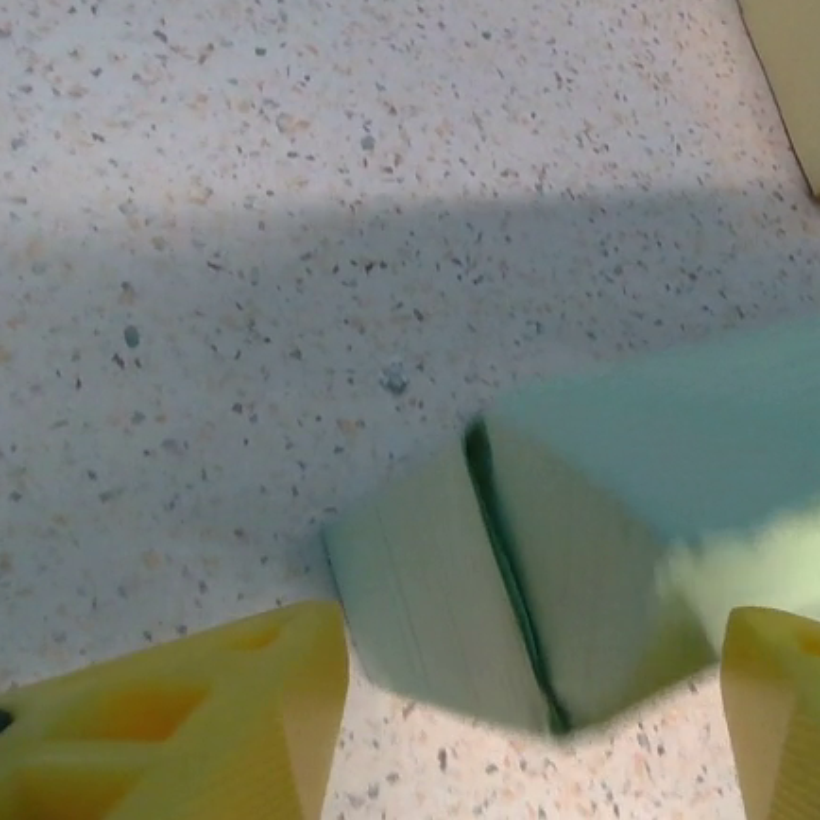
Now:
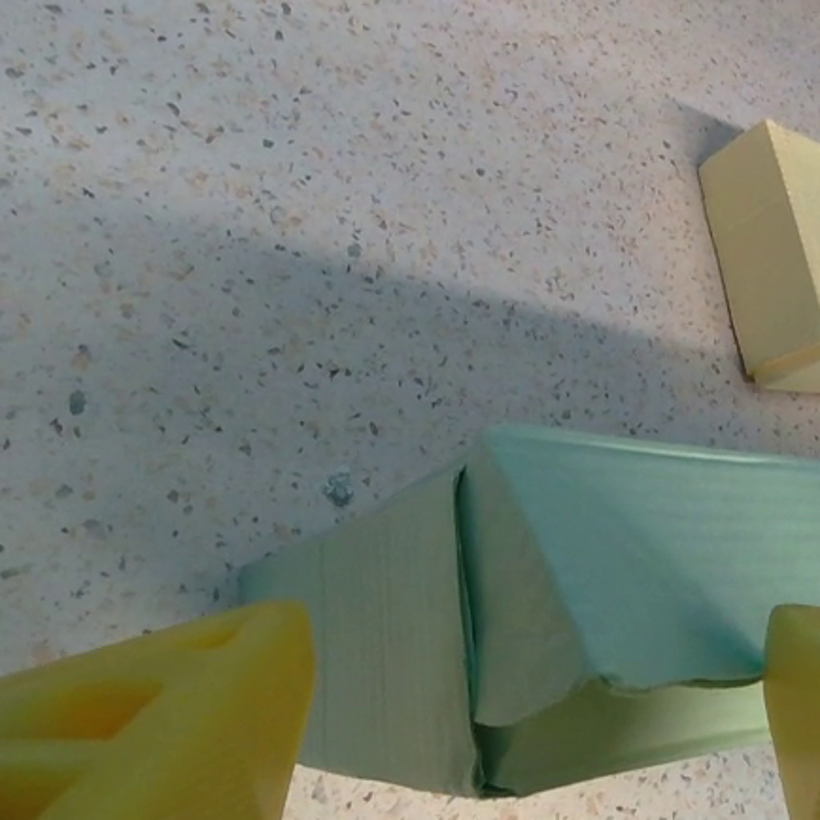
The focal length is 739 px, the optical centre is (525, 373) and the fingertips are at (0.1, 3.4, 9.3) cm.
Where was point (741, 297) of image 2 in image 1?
[798, 113]
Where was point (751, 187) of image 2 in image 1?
out of view
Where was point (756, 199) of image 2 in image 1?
out of view
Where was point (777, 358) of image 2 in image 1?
out of view
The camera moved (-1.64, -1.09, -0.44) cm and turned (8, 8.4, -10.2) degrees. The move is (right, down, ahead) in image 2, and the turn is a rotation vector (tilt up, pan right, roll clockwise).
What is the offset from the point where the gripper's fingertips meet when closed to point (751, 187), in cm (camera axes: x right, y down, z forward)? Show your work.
Same point in image 1: out of view, so can't triangulate
Depth by eye ≈ 30.8 cm
Right of the camera = (x − centre x) × depth / focal length = (751 − 525) × 30.8 / 739 = 9.4 cm
Down from the camera = (y − centre y) × depth / focal length = (187 − 373) × 30.8 / 739 = -7.8 cm
Offset = (right, down, depth) − fingertips = (9.4, -7.8, 30.8) − (0.1, 3.4, 9.3) = (9.3, -11.2, 21.5) cm
Would closing now pinch that exact spot? no
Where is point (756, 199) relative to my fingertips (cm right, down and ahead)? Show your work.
Same point in image 1: out of view, so can't triangulate
Depth by eye ≈ 30.5 cm
Right of the camera = (x − centre x) × depth / focal length = (756 − 525) × 30.5 / 739 = 9.5 cm
Down from the camera = (y − centre y) × depth / focal length = (199 − 373) × 30.5 / 739 = -7.2 cm
Offset = (right, down, depth) − fingertips = (9.5, -7.2, 30.5) − (0.1, 3.4, 9.3) = (9.4, -10.6, 21.2) cm
Would closing now pinch that exact spot? no
